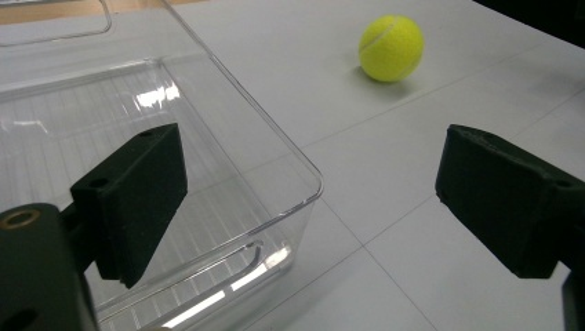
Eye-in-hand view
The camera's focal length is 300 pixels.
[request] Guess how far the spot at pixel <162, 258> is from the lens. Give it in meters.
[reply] about 0.174 m
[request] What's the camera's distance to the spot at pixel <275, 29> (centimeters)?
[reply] about 38.8 cm
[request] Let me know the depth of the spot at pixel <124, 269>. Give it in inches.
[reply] about 2.7 in
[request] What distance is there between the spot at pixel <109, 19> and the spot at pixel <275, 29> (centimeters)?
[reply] about 19.5 cm
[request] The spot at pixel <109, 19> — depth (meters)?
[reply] about 0.257 m
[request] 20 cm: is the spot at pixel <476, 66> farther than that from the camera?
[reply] yes
